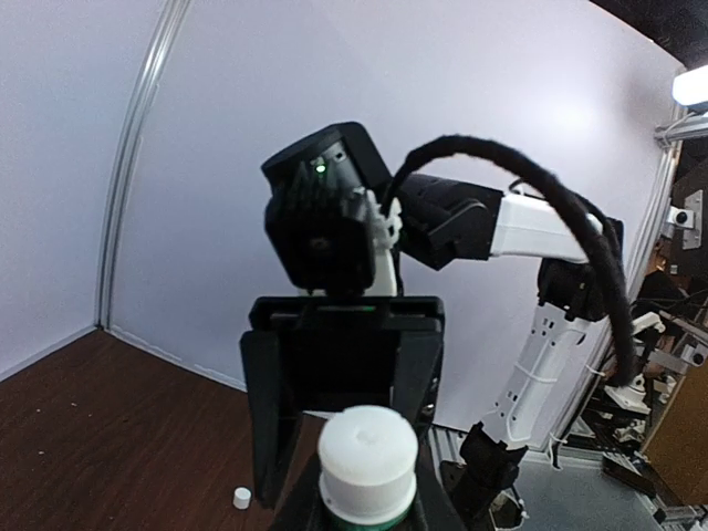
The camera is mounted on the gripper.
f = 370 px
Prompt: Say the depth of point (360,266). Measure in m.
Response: 0.153m

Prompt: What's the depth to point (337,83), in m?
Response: 0.586m

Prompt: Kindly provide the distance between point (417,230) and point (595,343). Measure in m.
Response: 0.613m

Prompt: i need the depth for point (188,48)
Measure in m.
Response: 0.583m

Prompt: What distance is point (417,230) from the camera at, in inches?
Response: 9.8in

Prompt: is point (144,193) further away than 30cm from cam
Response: Yes

